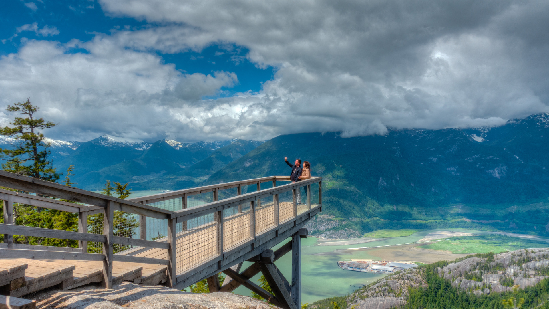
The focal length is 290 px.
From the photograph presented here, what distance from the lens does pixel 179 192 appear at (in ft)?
23.2

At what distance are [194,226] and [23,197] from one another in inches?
127

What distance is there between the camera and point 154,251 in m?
5.96

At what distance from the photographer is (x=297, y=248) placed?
9.65m

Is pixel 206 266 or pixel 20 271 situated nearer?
pixel 20 271

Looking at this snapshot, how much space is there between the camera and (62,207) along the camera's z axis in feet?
16.4

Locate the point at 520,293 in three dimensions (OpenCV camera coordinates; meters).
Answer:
(1.62, 0.92, 1.90)

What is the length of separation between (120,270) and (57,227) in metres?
15.7

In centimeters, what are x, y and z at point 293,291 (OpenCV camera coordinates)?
(63, 450, 943)

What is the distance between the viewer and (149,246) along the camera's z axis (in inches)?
163

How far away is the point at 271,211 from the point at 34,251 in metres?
6.82

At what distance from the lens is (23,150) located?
18.5 meters

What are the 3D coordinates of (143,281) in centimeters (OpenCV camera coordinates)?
(-198, 191, 433)

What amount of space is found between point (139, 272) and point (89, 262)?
0.76m

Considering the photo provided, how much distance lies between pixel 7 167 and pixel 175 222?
20405 millimetres

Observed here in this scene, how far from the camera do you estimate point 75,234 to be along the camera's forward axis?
330cm

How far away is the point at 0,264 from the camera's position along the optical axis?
323 cm

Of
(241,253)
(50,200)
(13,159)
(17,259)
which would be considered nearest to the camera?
(17,259)

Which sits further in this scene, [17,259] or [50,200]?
[50,200]

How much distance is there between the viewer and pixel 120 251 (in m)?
6.31

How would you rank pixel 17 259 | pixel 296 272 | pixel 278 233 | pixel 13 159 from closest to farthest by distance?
pixel 17 259
pixel 278 233
pixel 296 272
pixel 13 159

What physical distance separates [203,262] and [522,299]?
4496mm

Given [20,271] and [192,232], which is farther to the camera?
[192,232]
